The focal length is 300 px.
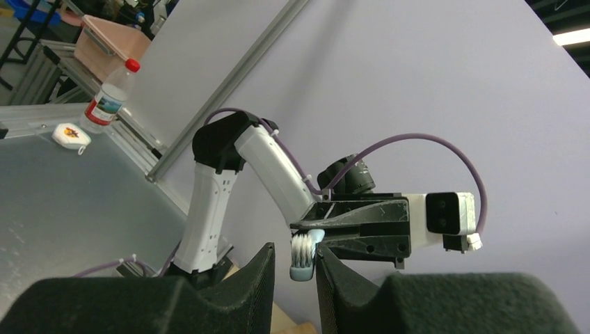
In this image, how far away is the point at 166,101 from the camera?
0.948 meters

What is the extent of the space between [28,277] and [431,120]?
2.710 feet

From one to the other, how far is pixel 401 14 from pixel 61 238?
82.5 cm

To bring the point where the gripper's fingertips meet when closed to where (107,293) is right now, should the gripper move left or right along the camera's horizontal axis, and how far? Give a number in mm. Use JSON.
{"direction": "left", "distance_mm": 19}

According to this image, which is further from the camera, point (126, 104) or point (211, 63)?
point (126, 104)

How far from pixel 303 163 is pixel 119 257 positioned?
18.19 inches

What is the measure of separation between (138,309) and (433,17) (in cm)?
76.1

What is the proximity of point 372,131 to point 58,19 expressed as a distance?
2.654m

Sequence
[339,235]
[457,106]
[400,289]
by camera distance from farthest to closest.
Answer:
1. [457,106]
2. [339,235]
3. [400,289]

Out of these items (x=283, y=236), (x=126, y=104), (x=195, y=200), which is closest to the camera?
(x=195, y=200)

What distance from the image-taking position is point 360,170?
0.409 meters

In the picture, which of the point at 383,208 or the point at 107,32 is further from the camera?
the point at 107,32

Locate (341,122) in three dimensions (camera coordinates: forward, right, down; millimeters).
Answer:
(738, 100, -117)

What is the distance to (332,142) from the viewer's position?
754 mm

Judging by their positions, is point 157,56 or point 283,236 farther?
point 157,56

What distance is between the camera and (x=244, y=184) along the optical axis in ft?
2.757

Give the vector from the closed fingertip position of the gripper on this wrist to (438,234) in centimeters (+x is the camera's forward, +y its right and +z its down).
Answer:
(16.0, 14.3, 2.9)

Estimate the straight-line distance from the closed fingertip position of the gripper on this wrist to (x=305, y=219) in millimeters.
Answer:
154

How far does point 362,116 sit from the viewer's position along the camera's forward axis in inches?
28.48

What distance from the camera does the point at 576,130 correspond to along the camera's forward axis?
2.085ft

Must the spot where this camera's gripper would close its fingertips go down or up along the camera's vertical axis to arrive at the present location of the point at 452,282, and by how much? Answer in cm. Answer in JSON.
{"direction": "up", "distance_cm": 2.3}

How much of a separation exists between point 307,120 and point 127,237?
0.496 meters

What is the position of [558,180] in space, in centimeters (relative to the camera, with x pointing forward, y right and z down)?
(66.6, 57.6, 2.2)

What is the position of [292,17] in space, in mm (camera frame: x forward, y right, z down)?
(670, -17, -341)

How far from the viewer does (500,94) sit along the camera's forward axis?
25.57 inches

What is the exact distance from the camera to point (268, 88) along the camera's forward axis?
2.482 feet

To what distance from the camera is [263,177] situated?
46.7cm
